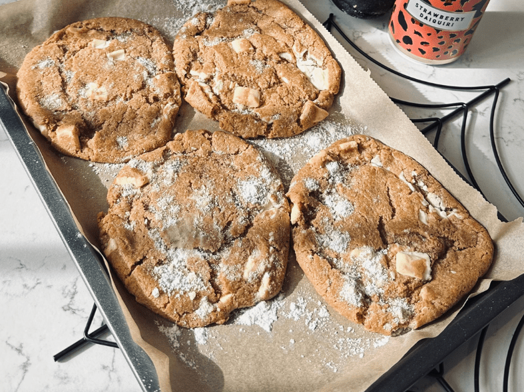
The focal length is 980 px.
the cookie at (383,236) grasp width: 8.4 centimetres
